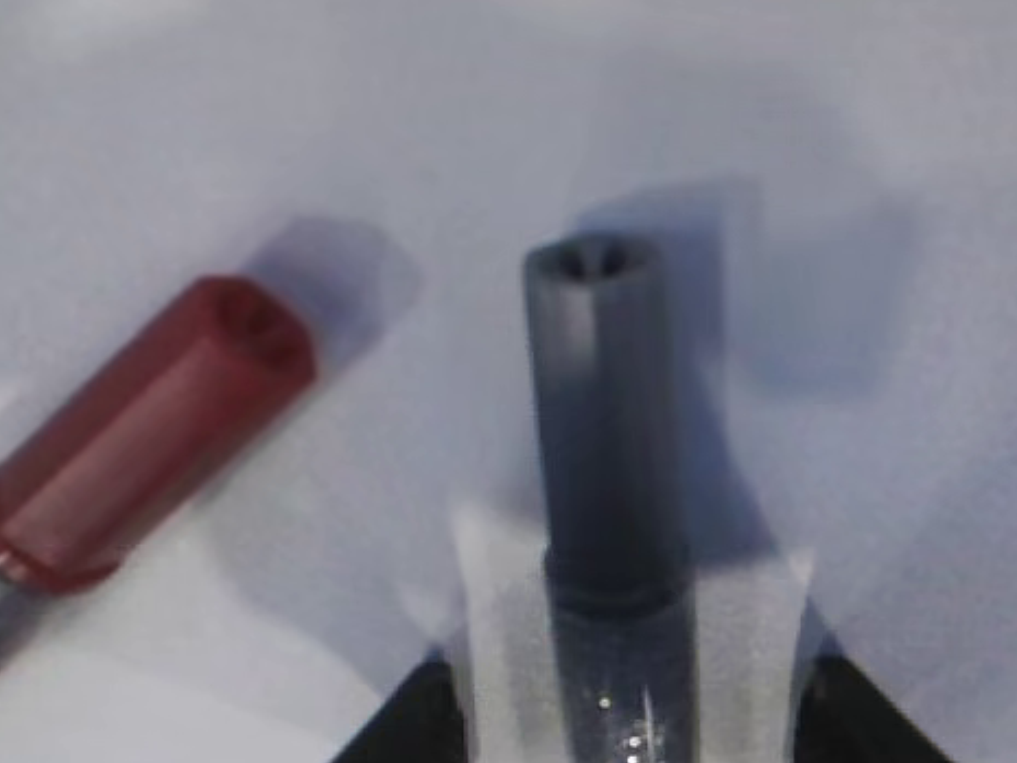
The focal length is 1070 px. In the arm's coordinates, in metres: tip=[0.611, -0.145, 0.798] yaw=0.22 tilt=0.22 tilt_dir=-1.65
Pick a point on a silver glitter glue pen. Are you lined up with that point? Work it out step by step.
Silver glitter glue pen: pixel (620, 643)
Going straight down, the gripper lands at: (623, 693)
Offset right in the picture ≈ -0.001 m
Offset up in the picture ≈ 0.021 m
Picture right, in the arm's axes = (cos(yaw), sin(yaw)) = (cos(0.22), sin(0.22)) = (0.976, 0.218)
Picture up, in the arm's axes = (-sin(yaw), cos(yaw)) = (-0.218, 0.976)
Move = offset right * picture right + offset up * picture up = -0.001 * (0.976, 0.218) + 0.021 * (-0.218, 0.976) = (-0.006, 0.020) m
Goal = tip + move = (0.611, -0.145) + (-0.006, 0.020) = (0.605, -0.125) m
Distance to move = sqrt((-0.006)^2 + 0.020^2) = 0.021 m
Lined up (within 0.02 m)? 0.021 >= 0.02, so no
